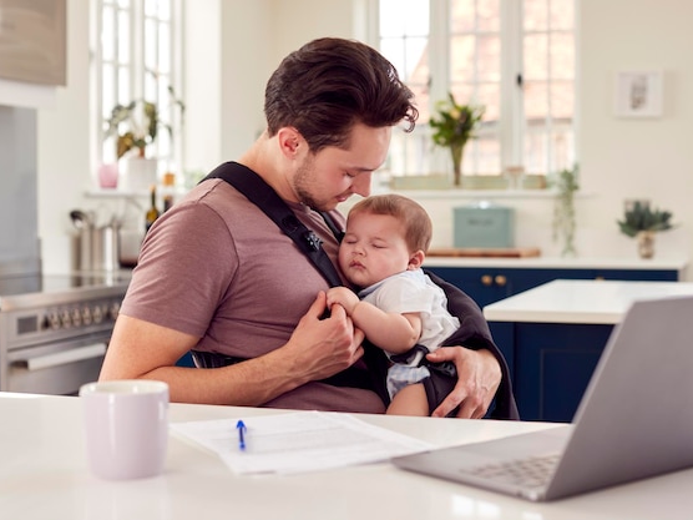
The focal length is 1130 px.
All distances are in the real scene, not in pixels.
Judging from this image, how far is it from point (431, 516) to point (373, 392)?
1056mm

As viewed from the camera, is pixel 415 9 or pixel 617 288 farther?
pixel 415 9

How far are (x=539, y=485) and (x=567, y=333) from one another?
2.09m

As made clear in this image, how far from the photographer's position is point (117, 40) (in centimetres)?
571

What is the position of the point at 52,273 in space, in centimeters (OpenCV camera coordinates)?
(-127, 6, 489)

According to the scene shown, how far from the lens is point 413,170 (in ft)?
22.6

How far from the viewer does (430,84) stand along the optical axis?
6800 mm

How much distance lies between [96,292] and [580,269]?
266 cm

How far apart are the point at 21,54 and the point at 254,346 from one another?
2.35m

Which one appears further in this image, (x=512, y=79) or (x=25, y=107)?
(x=512, y=79)

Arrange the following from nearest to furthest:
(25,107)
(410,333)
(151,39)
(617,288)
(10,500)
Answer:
(10,500) → (410,333) → (617,288) → (25,107) → (151,39)

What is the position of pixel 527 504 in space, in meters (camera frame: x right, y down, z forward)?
(0.18, 0.24, 1.12)

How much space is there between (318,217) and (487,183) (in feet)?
14.2

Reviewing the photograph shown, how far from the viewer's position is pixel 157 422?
1.24m

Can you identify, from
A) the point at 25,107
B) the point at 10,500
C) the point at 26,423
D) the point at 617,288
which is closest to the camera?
the point at 10,500

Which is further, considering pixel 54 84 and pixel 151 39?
pixel 151 39

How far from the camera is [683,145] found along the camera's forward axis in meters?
6.14

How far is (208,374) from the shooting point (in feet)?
6.53

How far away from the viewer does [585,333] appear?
10.4 feet

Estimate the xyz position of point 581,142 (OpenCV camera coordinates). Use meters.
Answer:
(1.32, -0.66, 6.31)

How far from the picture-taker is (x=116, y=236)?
5100mm

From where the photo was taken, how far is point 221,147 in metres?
6.23

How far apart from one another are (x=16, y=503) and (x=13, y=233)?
3.65m
